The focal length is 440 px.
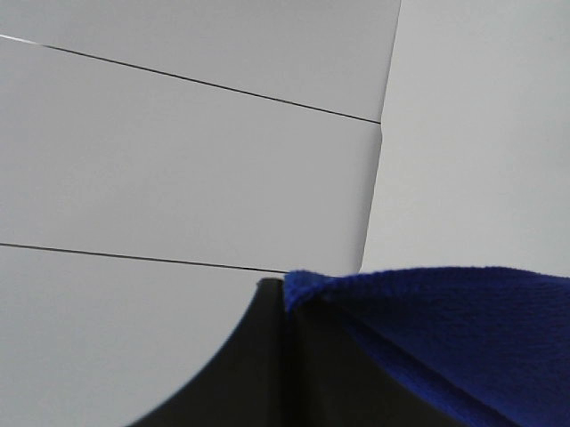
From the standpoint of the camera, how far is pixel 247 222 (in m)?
1.019

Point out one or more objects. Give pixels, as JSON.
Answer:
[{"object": "towel", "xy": [445, 330]}]

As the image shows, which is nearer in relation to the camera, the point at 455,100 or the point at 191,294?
the point at 455,100

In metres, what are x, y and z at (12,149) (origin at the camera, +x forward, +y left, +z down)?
(0.869, 0.530, -0.089)

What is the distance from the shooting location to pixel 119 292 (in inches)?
37.02

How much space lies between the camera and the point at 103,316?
93.3 centimetres

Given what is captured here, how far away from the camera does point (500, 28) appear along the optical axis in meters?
0.754

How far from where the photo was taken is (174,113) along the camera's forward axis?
960mm

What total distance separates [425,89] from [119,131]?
0.652 metres

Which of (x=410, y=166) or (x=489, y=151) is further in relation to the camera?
(x=410, y=166)

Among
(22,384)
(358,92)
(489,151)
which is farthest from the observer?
(358,92)

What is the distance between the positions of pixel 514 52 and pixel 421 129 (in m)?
0.245

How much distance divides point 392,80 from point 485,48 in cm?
31.2

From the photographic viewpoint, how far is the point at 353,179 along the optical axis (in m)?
1.097

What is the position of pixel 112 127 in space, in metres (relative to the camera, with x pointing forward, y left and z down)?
(0.923, 0.356, -0.139)

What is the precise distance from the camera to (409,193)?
934 millimetres

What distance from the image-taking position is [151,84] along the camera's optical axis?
0.943 metres

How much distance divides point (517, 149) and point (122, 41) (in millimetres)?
775
